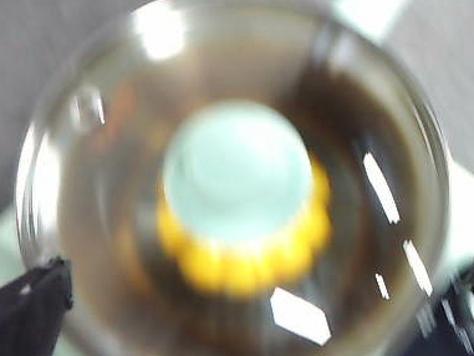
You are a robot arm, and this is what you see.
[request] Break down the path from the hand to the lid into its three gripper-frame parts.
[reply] 1 centimetre left, 0 centimetres up, 5 centimetres forward
